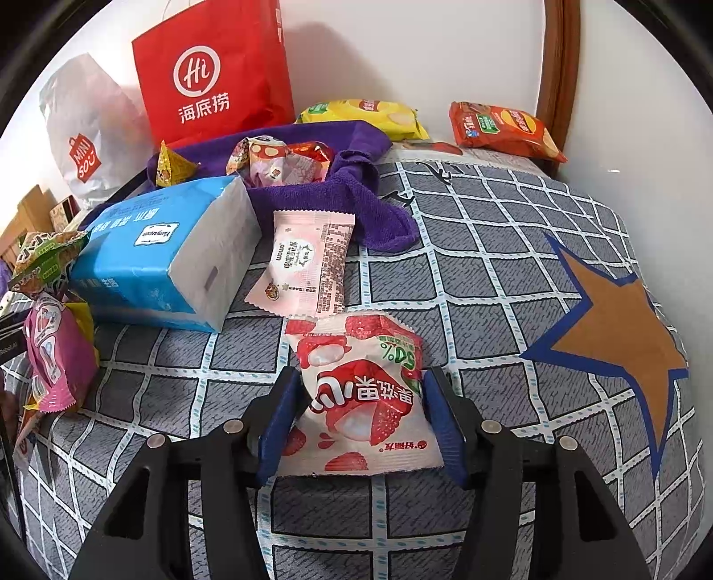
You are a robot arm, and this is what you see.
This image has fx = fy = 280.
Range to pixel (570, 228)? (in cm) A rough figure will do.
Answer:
~20 cm
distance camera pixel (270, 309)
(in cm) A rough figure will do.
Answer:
~14 cm
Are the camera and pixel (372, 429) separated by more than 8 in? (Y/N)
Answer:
N
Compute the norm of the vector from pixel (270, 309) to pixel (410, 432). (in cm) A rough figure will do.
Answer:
~9 cm
